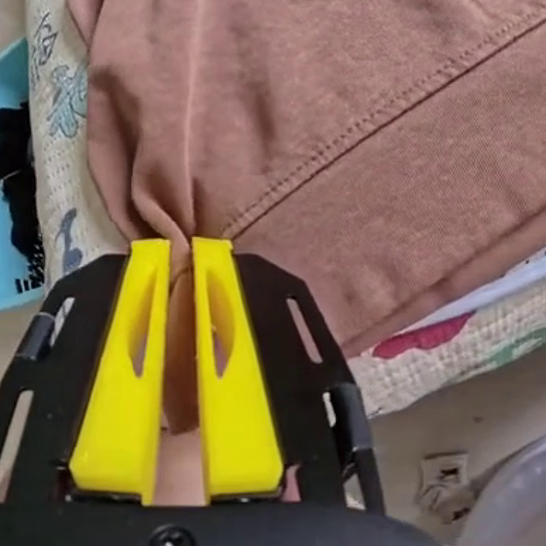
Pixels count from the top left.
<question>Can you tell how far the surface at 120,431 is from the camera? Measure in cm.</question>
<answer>6.6 cm</answer>
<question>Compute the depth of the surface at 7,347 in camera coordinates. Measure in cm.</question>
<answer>89.4 cm</answer>
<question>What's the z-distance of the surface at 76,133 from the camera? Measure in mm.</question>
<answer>223 mm</answer>
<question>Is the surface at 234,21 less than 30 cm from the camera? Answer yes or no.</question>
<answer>Yes</answer>
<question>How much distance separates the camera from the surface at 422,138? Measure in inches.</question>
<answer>5.5 in</answer>
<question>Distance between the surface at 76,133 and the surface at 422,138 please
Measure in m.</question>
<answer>0.205 m</answer>
